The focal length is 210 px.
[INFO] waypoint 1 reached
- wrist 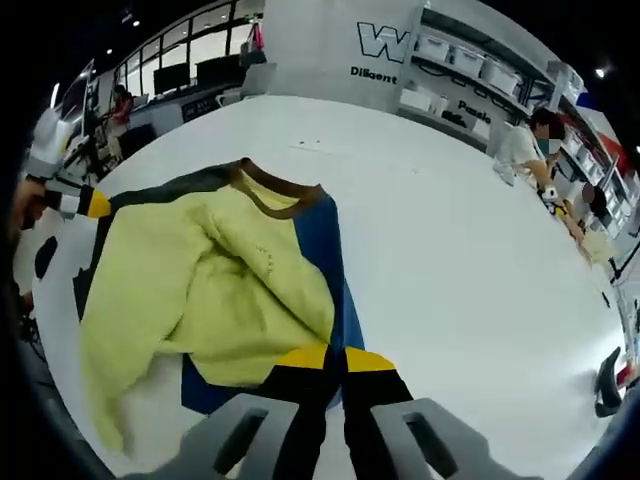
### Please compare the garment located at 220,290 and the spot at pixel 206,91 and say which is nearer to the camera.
The garment located at 220,290.

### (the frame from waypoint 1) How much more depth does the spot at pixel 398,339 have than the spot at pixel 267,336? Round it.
2 inches.

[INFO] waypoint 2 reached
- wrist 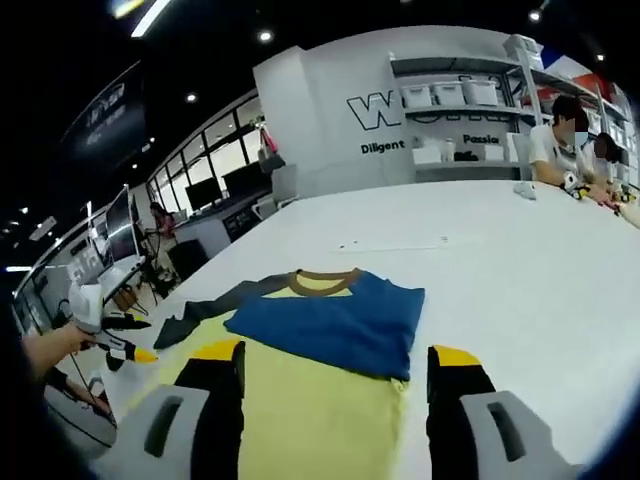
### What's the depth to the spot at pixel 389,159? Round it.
92 inches.

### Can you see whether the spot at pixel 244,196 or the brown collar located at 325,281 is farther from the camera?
The spot at pixel 244,196.

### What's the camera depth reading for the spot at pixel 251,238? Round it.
29 inches.

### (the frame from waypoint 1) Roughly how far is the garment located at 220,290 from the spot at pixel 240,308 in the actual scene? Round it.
1 inch.

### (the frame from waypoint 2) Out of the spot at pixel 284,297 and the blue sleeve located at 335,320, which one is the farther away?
The spot at pixel 284,297.

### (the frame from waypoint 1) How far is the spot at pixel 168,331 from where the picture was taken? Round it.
4 inches.

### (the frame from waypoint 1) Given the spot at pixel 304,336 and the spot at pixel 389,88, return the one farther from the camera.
The spot at pixel 389,88.

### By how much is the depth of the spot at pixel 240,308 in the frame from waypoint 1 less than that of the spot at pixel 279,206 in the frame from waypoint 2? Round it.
69 inches.

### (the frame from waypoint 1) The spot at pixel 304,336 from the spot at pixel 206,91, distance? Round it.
94 inches.

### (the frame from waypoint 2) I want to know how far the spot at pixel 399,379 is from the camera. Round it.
7 inches.

